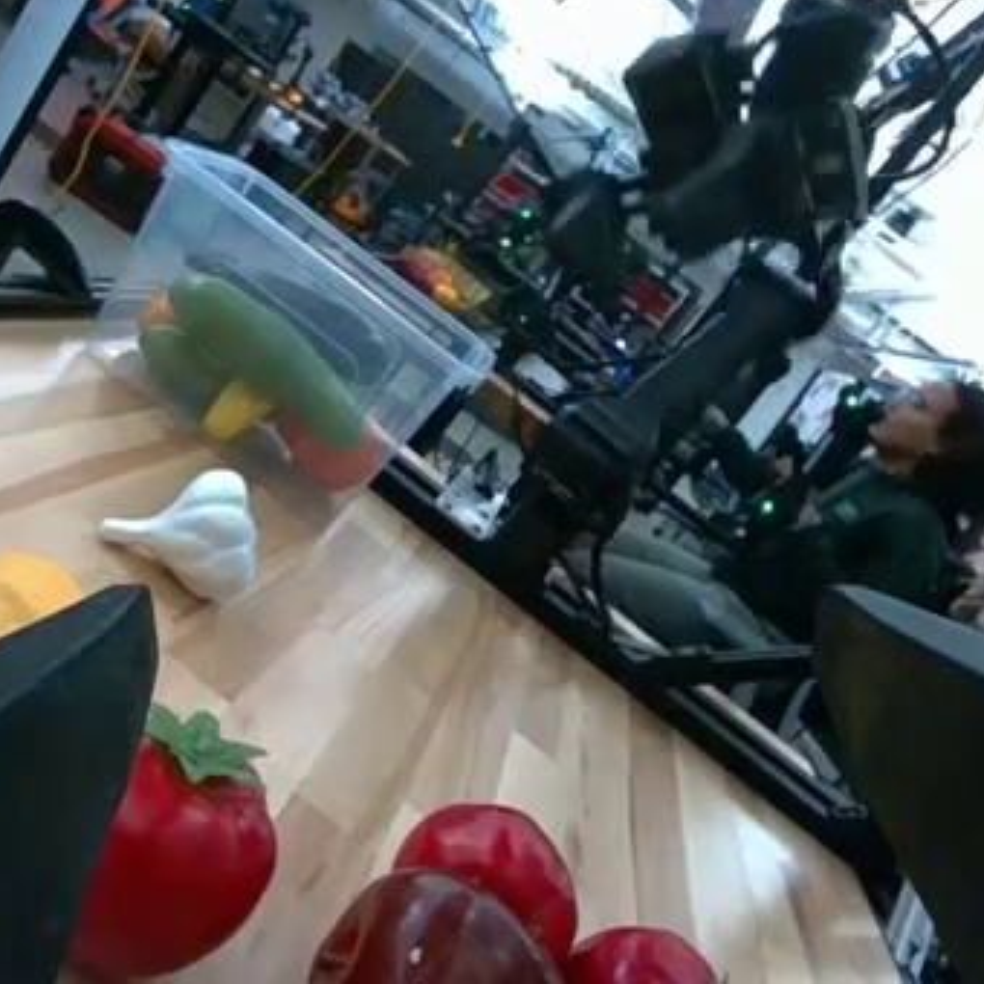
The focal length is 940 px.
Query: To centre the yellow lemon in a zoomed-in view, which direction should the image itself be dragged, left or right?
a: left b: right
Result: b
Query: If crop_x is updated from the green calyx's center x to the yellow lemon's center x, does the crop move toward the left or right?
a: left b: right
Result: a
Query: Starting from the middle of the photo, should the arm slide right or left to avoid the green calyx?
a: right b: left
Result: a
